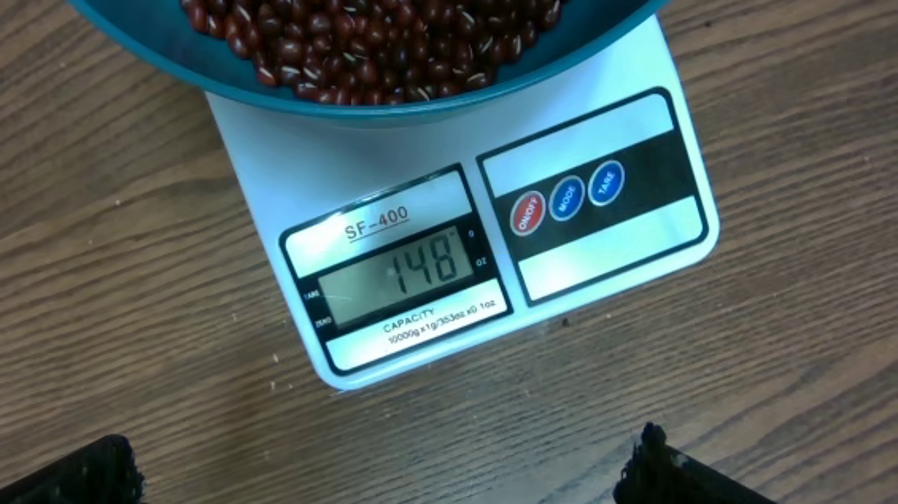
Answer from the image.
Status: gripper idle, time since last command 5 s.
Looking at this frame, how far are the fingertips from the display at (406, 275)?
9.4 cm
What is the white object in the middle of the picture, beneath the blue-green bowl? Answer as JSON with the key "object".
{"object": "digital kitchen scale"}
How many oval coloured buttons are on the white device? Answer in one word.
Three
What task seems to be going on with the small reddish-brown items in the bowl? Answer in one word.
Weighing
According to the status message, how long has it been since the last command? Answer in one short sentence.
It has been 5 s since the last command.
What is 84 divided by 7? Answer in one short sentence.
84 divided by 7 is 12.
